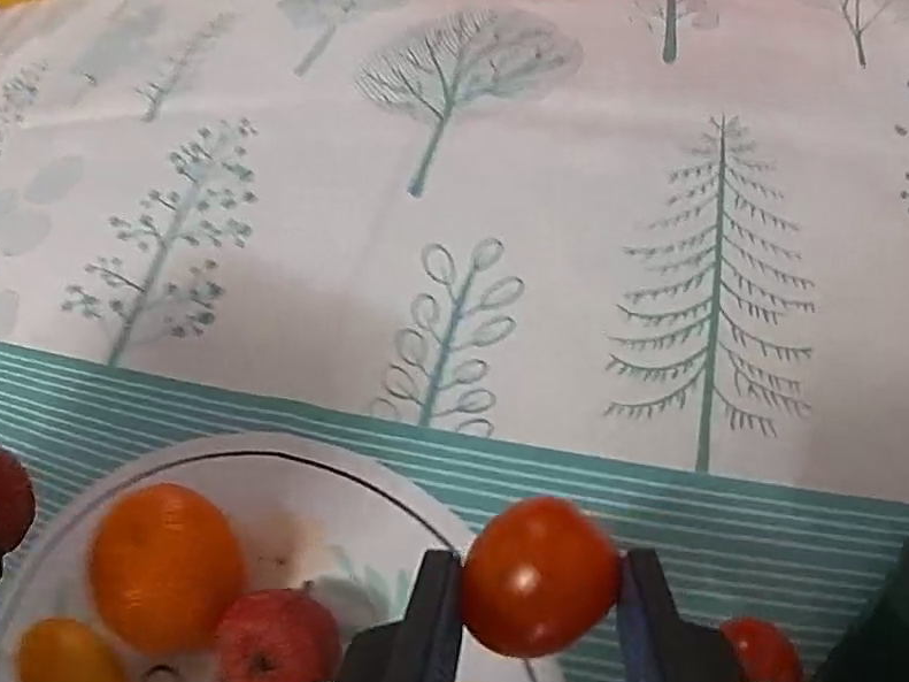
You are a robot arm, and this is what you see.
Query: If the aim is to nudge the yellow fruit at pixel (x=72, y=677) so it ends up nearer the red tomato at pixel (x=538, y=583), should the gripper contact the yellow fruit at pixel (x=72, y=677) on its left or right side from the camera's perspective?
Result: Left
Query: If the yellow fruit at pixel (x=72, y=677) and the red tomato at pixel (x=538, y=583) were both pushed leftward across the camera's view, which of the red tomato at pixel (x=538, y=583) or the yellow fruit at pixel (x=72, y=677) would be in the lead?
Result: The yellow fruit
